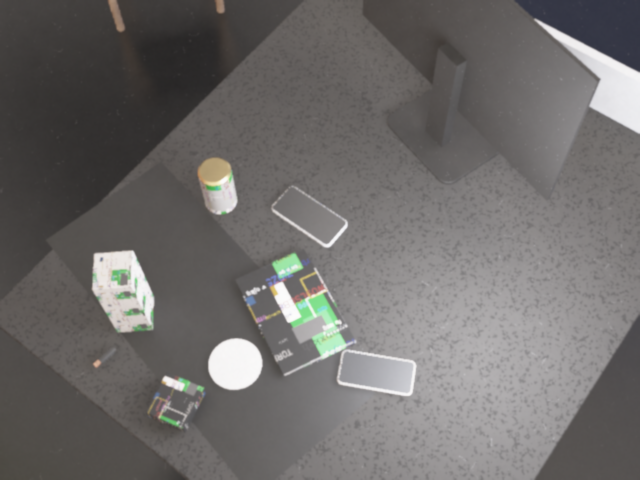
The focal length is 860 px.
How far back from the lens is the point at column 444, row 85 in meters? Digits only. 1.70
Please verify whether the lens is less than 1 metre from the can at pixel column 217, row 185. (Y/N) N
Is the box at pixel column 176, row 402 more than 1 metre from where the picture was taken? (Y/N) Y
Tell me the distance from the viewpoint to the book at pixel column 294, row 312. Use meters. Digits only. 1.67
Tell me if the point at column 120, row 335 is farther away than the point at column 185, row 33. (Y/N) N
